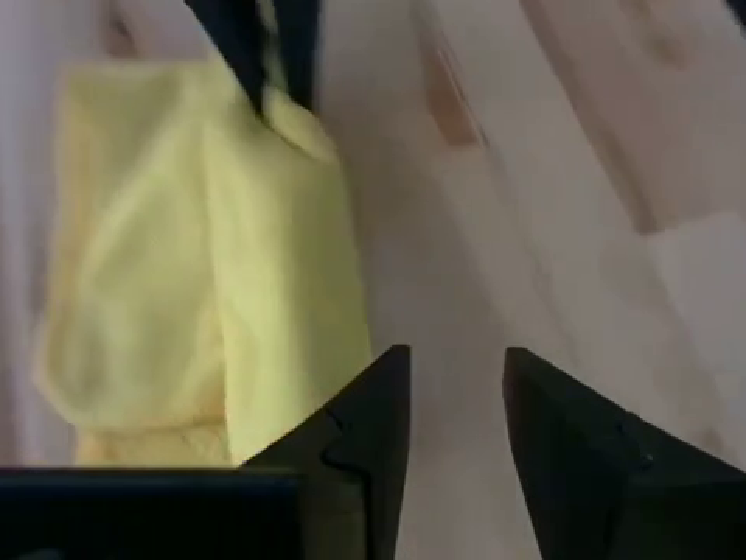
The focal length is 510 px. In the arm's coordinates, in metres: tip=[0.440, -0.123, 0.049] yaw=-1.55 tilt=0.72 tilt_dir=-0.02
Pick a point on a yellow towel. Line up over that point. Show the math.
Yellow towel: at (204, 341)
Spot straight below the gripper: (447, 405)
Gap right in the picture ≈ -0.077 m
Gap up in the picture ≈ 0.019 m
Picture right, in the arm's axes = (cos(yaw), sin(yaw)) = (cos(-1.55), sin(-1.55)) = (0.021, -1.000)
Picture up, in the arm's axes = (-sin(yaw), cos(yaw)) = (1.000, 0.021)
Move = gap right × picture right + gap up × picture up = -0.077 × (0.021, -1.000) + 0.019 × (1.000, 0.021) = (0.017, 0.077) m
Target = tip + move = (0.440, -0.123) + (0.017, 0.077) = (0.457, -0.046) m
Length of the move = √(0.017² + 0.077²) = 0.079 m
Lined up before moving (within 0.02 m)? 0.079 ≥ 0.02, so no
